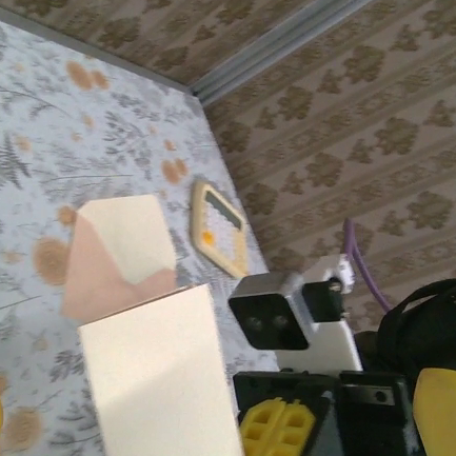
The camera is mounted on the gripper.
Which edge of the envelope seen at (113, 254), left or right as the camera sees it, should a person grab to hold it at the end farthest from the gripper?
Left.
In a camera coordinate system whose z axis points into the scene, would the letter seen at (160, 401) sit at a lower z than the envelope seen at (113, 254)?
Yes.
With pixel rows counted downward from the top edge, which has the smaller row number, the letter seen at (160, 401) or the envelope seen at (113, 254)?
The envelope.
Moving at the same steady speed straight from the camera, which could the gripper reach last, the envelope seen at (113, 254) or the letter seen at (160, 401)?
The envelope.
